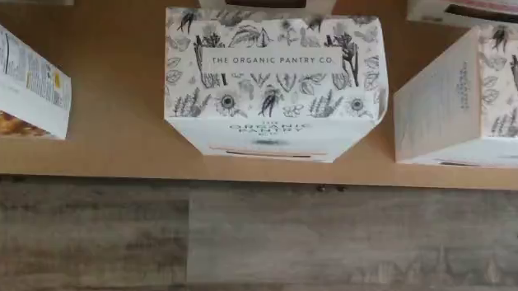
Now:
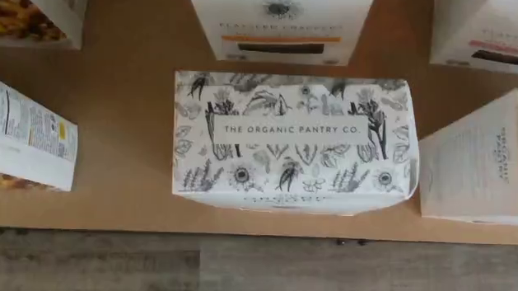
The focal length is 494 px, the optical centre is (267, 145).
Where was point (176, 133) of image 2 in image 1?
[167, 63]
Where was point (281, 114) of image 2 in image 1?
[263, 46]
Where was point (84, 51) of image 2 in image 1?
[76, 7]
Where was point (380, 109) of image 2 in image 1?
[353, 41]
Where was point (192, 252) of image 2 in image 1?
[181, 202]
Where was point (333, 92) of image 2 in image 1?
[310, 26]
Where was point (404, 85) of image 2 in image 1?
[375, 20]
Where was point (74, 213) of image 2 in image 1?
[69, 161]
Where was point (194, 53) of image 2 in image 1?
hidden
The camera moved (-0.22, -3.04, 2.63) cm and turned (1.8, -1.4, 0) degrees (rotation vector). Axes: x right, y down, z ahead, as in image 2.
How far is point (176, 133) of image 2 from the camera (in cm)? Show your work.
Same point in image 1: (167, 63)
Lens distortion: small
Without the rotation = (167, 63) rotated by (-1.8, 1.4, 0) degrees = (180, 79)
Disparity in y = 79 − 133 = -54 px
Pixels from centre = 79 − 145 = -66 px
Depth = (focal length × move down − pixels from centre × move ahead) ÷ disparity = (494 × (-3.04) − (-66) × 2.63) ÷ (-54) = (-1501.76 − (-173.58)) ÷ (-54) = -1328.18 ÷ (-54) = 24.6 cm
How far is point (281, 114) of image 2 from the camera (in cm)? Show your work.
Same point in image 1: (263, 46)
Lens distortion: small
Without the rotation = (263, 46) rotated by (-1.8, 1.4, 0) degrees = (275, 62)
Disparity in y = 62 − 114 = -52 px
Pixels from centre = 62 − 145 = -83 px
Depth = (focal length × move down − pixels from centre × move ahead) ÷ disparity = (494 × (-3.04) − (-83) × 2.63) ÷ (-52) = (-1501.76 − (-218.29)) ÷ (-52) = -1283.47 ÷ (-52) = 24.7 cm
